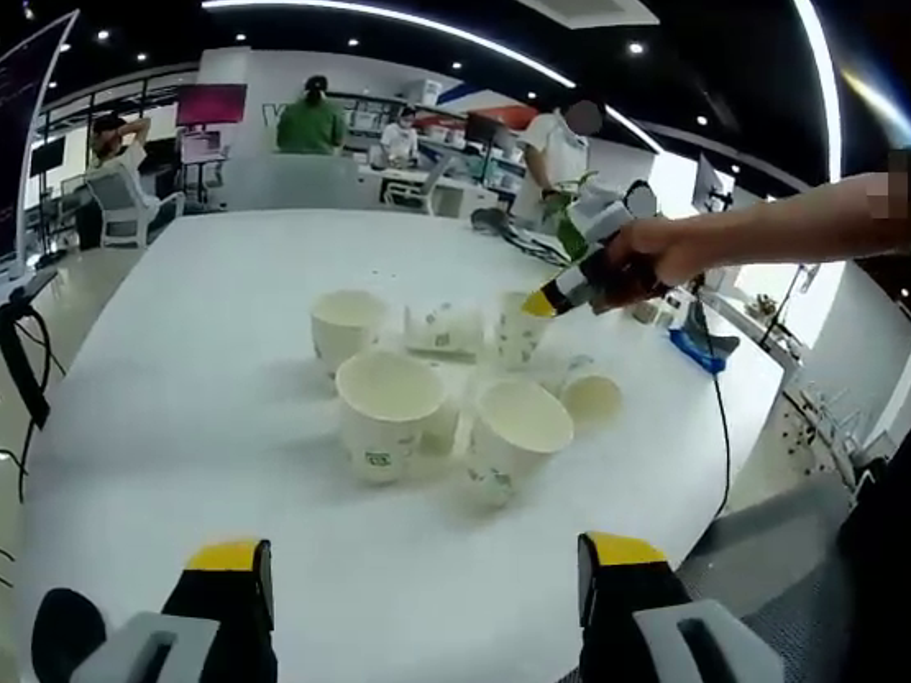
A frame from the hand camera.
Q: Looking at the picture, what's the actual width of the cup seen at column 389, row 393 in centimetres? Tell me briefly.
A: Something like 6 cm.
